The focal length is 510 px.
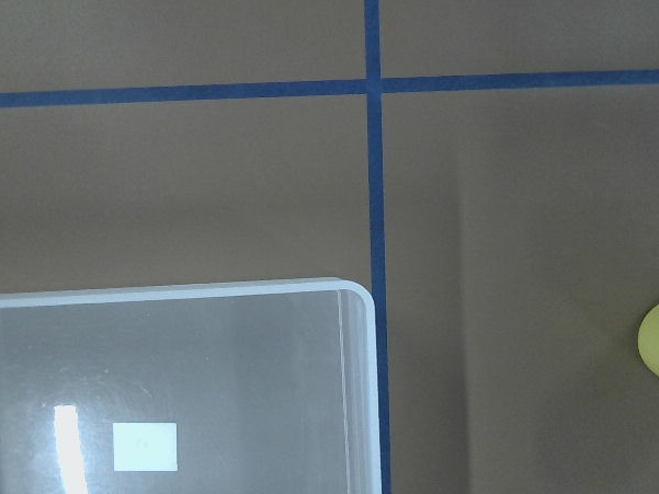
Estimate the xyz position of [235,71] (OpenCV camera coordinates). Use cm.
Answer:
(-6.3, -11.8, 34.4)

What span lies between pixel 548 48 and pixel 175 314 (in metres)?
0.311

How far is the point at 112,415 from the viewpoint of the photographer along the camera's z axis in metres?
0.357

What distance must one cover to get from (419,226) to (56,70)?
0.268 m

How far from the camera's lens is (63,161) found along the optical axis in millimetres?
347

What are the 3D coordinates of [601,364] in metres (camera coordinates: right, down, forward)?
(0.189, 0.082, 0.355)

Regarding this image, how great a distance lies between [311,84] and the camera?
0.344m

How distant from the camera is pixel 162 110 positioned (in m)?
0.345

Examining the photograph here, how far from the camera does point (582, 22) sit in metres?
0.342

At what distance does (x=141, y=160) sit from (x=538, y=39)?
0.916 feet

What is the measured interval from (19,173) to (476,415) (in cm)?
35.8

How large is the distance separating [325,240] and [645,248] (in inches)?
8.64

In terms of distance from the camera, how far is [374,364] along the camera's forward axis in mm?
256

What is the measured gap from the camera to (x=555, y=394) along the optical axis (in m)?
0.356

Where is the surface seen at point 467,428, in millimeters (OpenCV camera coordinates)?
(97, 128, 357)

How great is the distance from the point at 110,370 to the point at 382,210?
0.220 m

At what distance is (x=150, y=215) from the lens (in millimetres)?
349

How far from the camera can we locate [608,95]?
34.4cm
